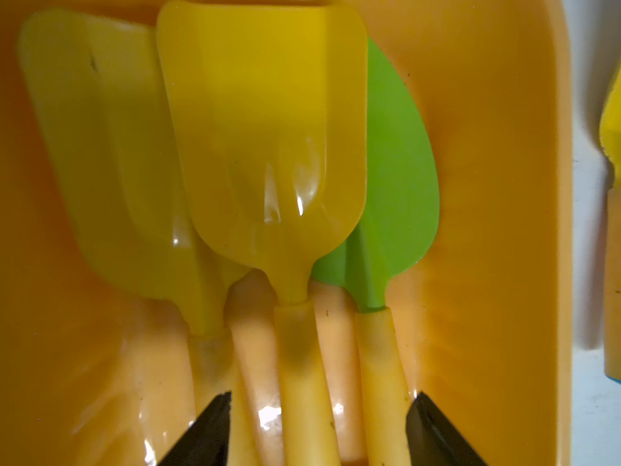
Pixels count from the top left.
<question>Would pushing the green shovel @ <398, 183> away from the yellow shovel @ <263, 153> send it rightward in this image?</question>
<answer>yes</answer>
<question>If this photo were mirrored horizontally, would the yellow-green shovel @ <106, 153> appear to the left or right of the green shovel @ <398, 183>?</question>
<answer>right</answer>
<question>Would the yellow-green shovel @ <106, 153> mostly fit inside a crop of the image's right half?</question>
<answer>no</answer>
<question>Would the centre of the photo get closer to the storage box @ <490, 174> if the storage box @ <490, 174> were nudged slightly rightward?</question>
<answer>no</answer>
